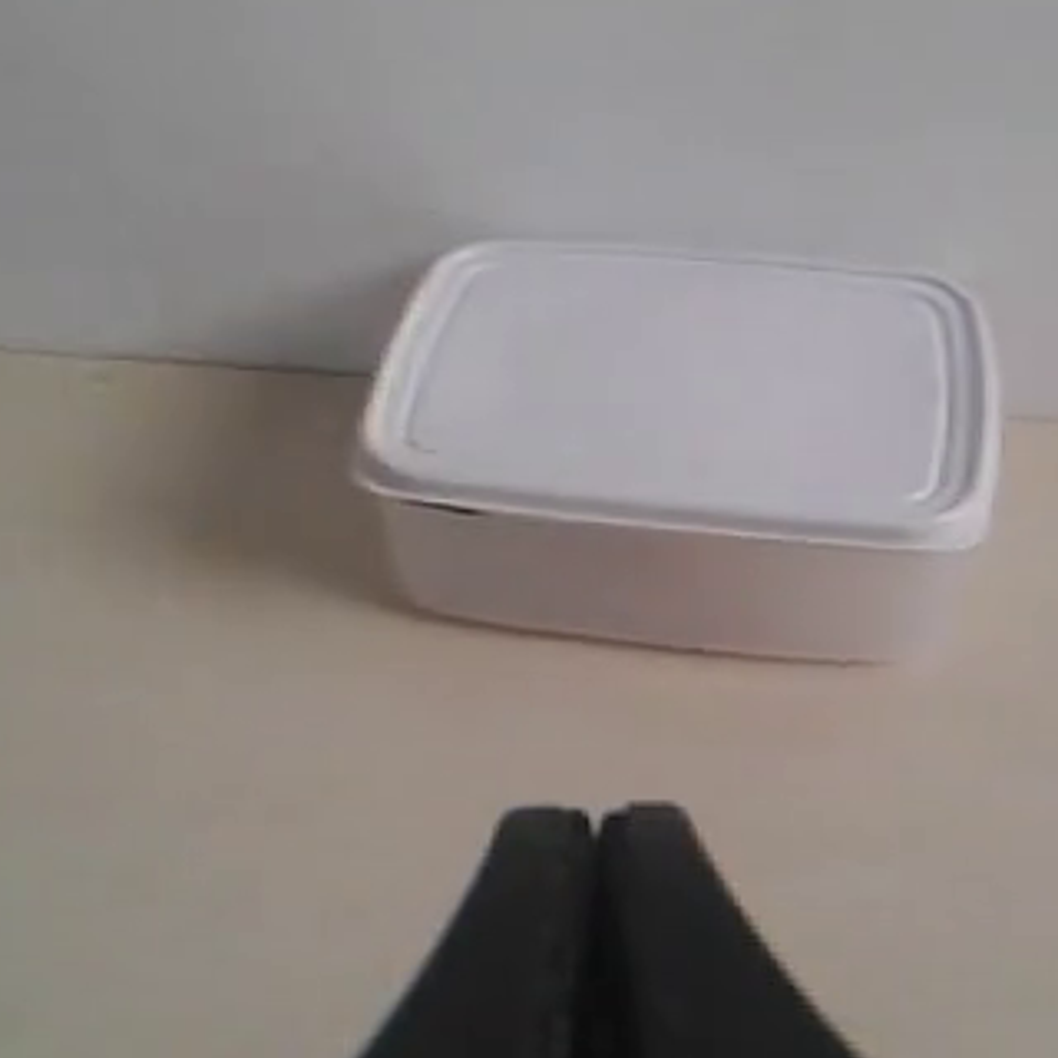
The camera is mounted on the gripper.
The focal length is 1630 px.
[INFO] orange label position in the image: Can't see any orange label.
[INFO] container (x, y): 682,438
